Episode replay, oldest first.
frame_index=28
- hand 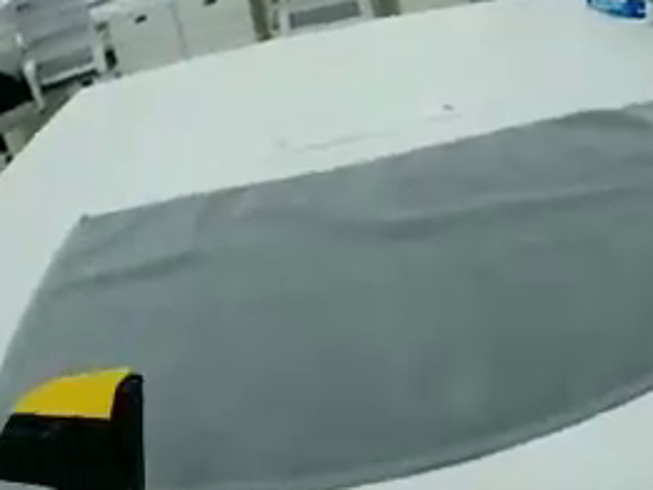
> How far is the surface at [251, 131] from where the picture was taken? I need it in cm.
67.5
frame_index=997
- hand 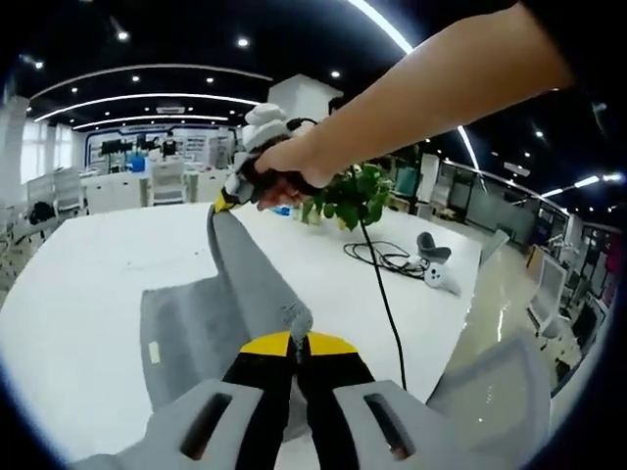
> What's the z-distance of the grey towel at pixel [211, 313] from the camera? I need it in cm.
32.7
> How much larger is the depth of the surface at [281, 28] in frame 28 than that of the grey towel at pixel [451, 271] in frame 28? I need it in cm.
226.4
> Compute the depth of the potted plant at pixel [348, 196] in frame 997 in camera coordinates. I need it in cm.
71.3
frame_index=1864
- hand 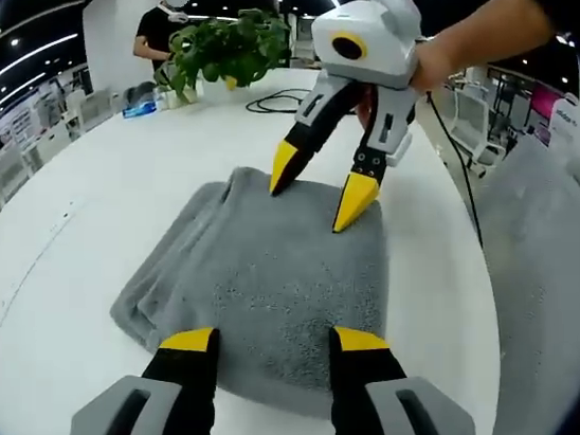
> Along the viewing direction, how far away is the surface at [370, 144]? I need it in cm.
16.0
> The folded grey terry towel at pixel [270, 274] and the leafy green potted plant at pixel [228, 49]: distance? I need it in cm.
58.0
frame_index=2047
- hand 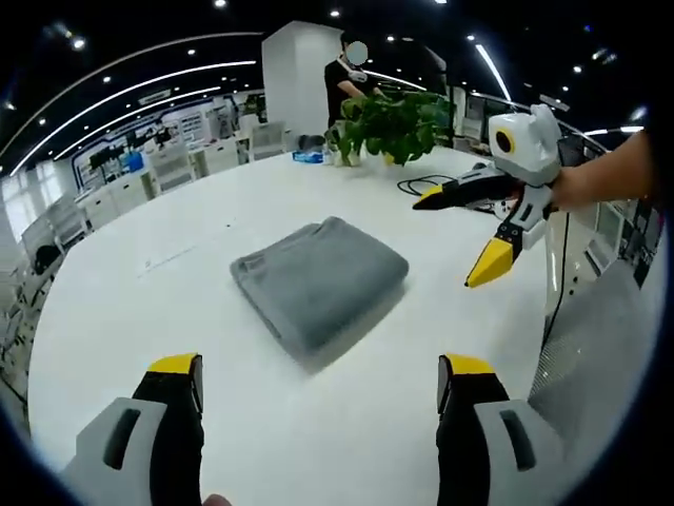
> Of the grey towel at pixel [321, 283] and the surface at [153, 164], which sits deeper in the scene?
surface at [153, 164]
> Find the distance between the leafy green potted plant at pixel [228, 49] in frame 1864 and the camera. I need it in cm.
44.4
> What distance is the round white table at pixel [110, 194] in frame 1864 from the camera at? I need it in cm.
26.7
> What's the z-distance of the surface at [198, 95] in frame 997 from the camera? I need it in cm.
366.7
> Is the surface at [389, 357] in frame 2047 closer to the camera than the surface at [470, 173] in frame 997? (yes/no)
Yes.
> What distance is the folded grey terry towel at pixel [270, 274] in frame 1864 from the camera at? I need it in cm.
14.0
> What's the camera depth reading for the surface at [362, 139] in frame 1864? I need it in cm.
16.6
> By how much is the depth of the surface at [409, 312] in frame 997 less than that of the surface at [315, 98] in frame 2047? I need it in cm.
208.9
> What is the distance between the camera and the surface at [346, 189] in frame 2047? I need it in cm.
60.5
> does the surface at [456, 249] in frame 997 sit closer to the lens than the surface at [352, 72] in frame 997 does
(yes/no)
Yes.
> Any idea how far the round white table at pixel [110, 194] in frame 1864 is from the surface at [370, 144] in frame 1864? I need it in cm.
35.7
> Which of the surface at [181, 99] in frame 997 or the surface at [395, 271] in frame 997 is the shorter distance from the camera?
surface at [395, 271] in frame 997
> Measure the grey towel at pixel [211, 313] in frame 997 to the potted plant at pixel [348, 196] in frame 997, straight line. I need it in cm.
57.4
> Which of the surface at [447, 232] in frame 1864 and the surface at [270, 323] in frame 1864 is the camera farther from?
surface at [447, 232] in frame 1864
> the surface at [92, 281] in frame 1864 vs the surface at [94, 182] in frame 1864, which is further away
surface at [94, 182] in frame 1864
